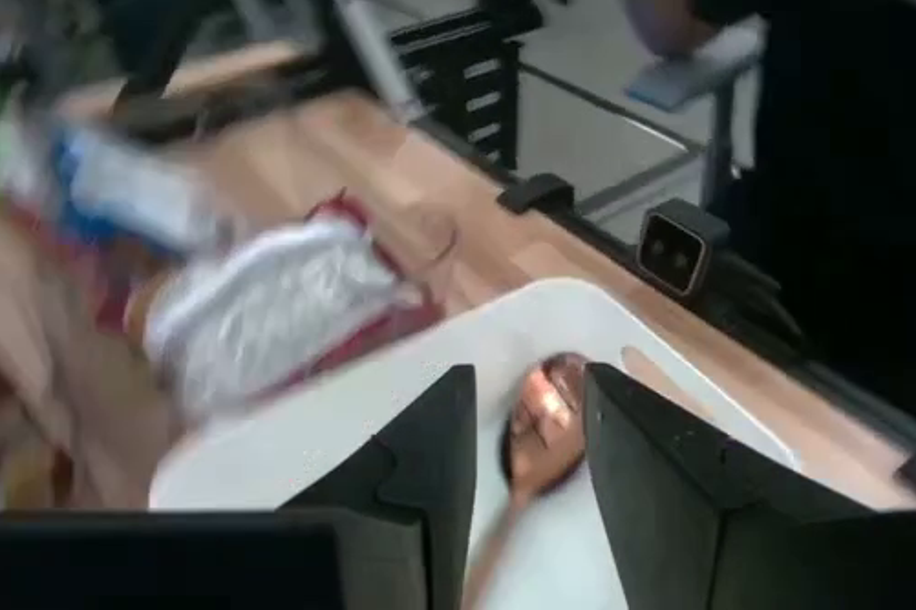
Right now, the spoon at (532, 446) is 173mm from the gripper tips.
